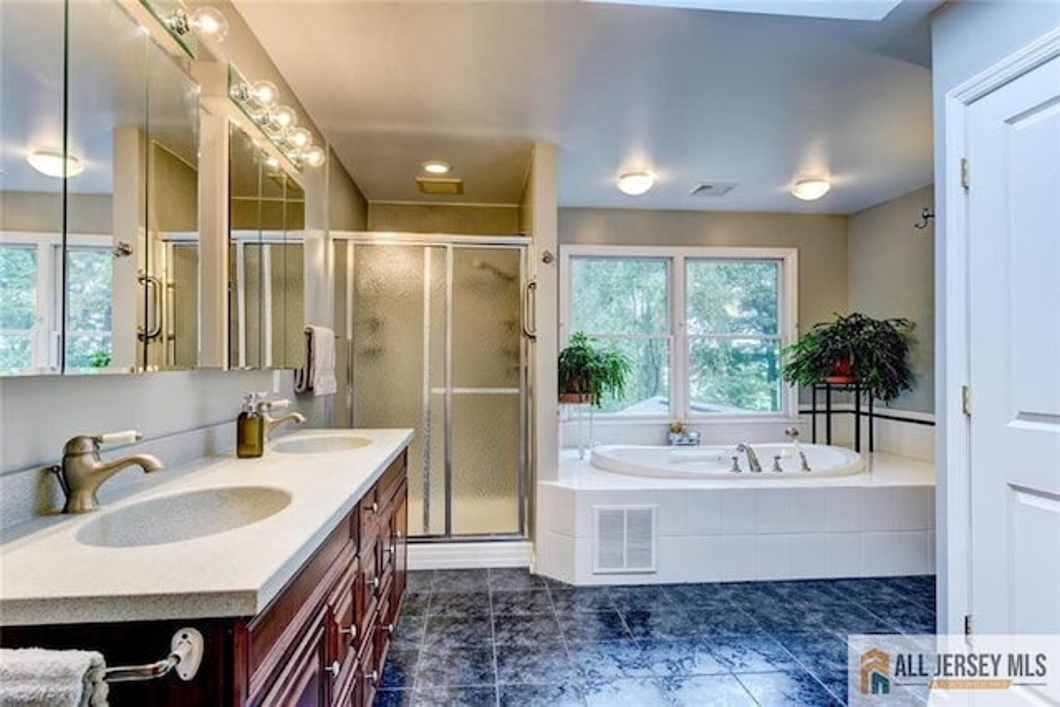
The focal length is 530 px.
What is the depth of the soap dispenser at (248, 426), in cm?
169.7
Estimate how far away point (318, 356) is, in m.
2.537
